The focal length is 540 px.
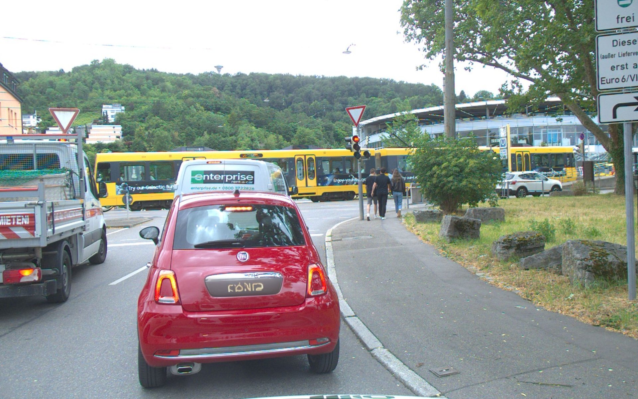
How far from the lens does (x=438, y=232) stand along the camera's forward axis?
1305 cm

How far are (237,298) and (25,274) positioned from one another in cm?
384

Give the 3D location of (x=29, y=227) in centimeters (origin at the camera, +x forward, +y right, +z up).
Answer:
(616, -339, -35)

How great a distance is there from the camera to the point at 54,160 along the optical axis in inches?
341

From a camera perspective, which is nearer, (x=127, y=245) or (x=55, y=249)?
(x=55, y=249)

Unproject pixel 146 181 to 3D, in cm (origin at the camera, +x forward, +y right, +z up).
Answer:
(3224, -1070, 83)

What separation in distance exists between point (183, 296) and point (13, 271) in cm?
387

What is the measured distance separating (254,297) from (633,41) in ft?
16.0

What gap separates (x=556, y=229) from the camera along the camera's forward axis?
41.7 feet

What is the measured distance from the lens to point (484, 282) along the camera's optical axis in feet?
25.5

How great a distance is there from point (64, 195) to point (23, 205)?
22.8 inches

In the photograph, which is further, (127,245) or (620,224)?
(127,245)

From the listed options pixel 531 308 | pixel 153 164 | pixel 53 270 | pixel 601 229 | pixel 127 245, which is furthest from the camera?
pixel 153 164

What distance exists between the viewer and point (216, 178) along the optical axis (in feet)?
29.7

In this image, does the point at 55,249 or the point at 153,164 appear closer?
the point at 55,249

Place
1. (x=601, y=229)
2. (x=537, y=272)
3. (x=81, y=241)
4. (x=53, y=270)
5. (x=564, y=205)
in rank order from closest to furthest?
(x=53, y=270), (x=537, y=272), (x=81, y=241), (x=601, y=229), (x=564, y=205)

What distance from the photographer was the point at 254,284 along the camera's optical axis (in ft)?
13.2

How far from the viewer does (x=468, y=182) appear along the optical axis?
57.4ft

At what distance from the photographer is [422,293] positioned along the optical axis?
7.18 metres

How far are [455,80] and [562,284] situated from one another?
14.9 metres

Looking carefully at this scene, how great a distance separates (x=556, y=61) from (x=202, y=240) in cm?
438

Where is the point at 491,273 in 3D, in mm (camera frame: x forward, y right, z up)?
(8350, 2608, -1142)

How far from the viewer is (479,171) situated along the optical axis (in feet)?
57.9
